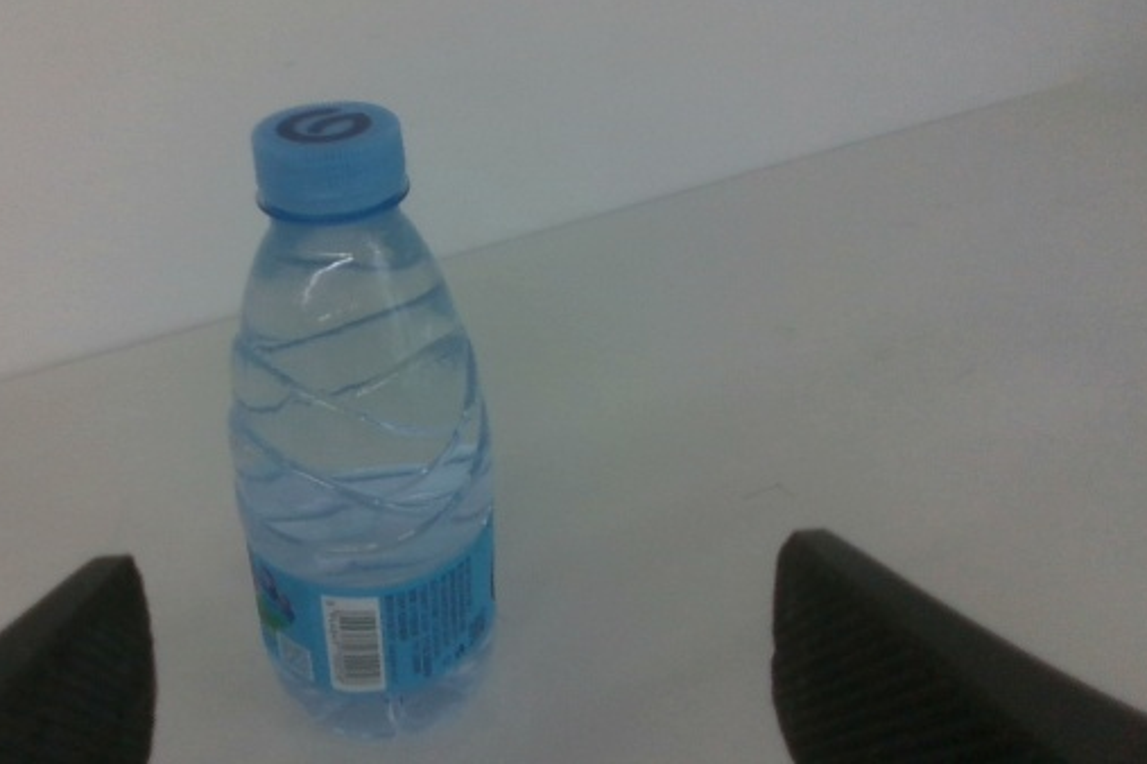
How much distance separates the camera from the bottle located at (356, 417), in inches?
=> About 8.9 in from the camera.
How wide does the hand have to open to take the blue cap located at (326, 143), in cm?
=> Something like 3.3 cm.
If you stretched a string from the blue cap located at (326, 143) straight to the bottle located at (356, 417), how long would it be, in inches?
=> roughly 2.4 in
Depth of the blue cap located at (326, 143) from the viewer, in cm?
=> It's about 22.0 cm away.
